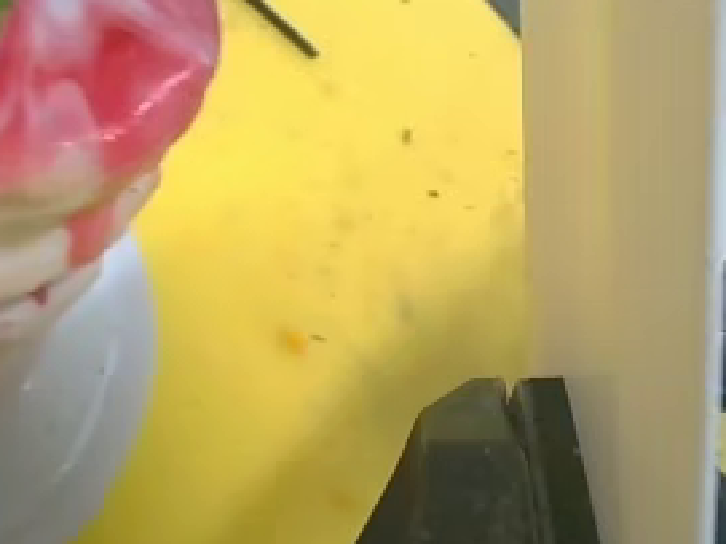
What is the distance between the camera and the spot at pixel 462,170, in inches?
Approx. 10.9 in.
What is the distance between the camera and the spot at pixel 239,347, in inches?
Approx. 7.2 in.
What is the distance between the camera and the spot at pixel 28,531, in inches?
Approx. 5.0 in.
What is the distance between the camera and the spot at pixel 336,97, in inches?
Approx. 10.1 in.
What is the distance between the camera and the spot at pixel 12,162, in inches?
Approx. 3.7 in.
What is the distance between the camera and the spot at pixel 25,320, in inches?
Approx. 4.8 in.
